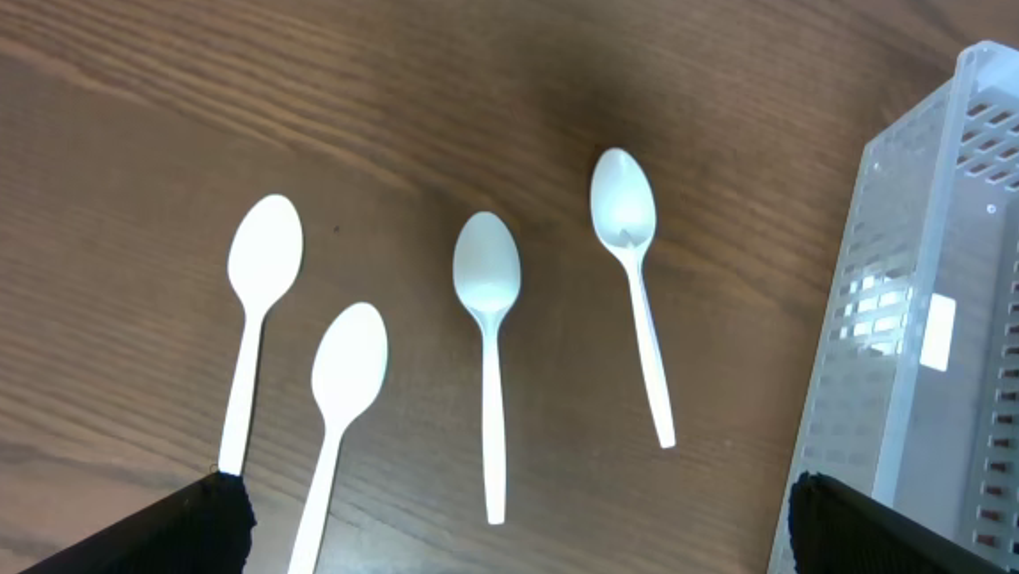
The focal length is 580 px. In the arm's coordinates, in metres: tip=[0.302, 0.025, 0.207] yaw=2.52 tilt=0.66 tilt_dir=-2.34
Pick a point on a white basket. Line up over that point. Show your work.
White basket: at (941, 413)
Going straight down, the gripper lands at: (463, 443)
Gap right in the picture ≈ 0.278 m
Gap up in the picture ≈ 0.019 m
Picture right, in the arm's axes = (cos(yaw), sin(yaw)) = (cos(2.52), sin(2.52)) = (-0.813, 0.582)
Picture up, in the arm's axes = (-sin(yaw), cos(yaw)) = (-0.582, -0.813)
Move = gap right × picture right + gap up × picture up = 0.278 × (-0.813, 0.582) + 0.019 × (-0.582, -0.813) = (-0.237, 0.146) m
New position = tip + move = (0.302, 0.025) + (-0.237, 0.146) = (0.065, 0.171) m
Length of the move = √((-0.237)² + 0.146²) = 0.278 m
Lined up before moving (within 0.02 m)? 0.278 ≥ 0.02, so no
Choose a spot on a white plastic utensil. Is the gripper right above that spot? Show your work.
White plastic utensil: at (622, 187)
Going straight down, the gripper lands at: (463, 443)
Gap right in the picture ≈ 0.086 m
Gap up in the picture ≈ 0.143 m
Picture right, in the arm's axes = (cos(yaw), sin(yaw)) = (cos(2.52), sin(2.52)) = (-0.813, 0.582)
Picture up, in the arm's axes = (-sin(yaw), cos(yaw)) = (-0.582, -0.813)
Move = gap right × picture right + gap up × picture up = 0.086 × (-0.813, 0.582) + 0.143 × (-0.582, -0.813) = (-0.153, -0.066) m
New position = tip + move = (0.302, 0.025) + (-0.153, -0.066) = (0.149, -0.041) m
Length of the move = √((-0.153)² + (-0.066)²) = 0.167 m
Lined up (within 0.02 m)? 0.167 ≥ 0.02, so no
